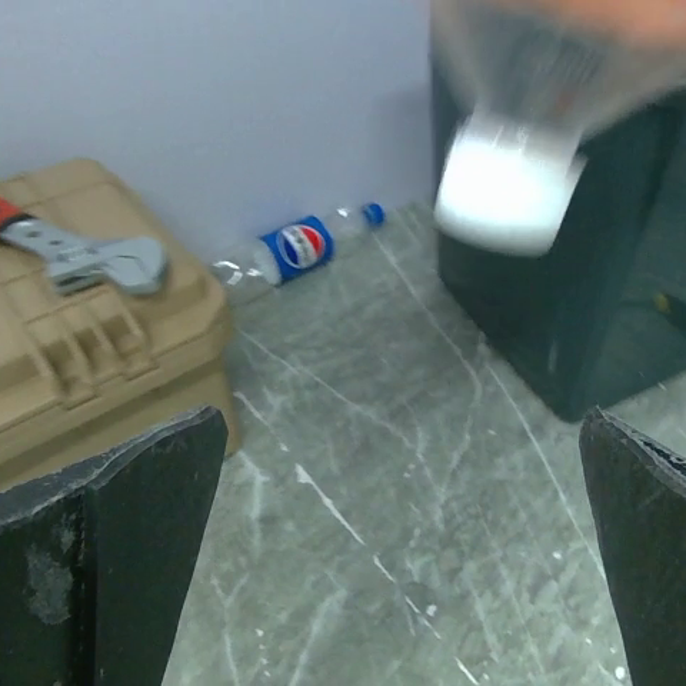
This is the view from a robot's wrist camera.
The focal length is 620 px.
Prompt: Would turning the camera right reduce the error in centring the tan toolbox at (16, 392)?
Response: no

Prompt: If this image were split down the middle into two tiles, which tile would lack the part of the bin at (606, 313), left or right?
Response: left

Prompt: Which side of the tan toolbox at (16, 392) would you tap to send it toward the middle of the picture, left or right?
Response: left

